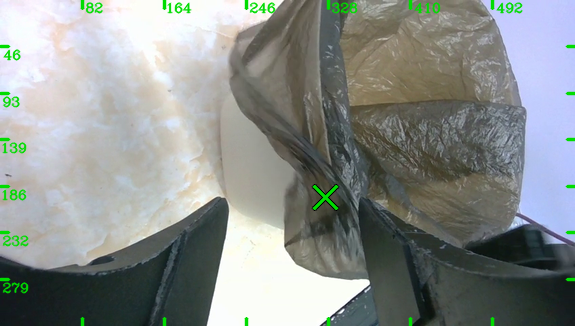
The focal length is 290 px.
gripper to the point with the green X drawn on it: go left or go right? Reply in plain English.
Pretty sure it's right.

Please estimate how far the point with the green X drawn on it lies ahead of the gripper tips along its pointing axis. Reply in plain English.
Roughly 8 millimetres ahead of the tips.

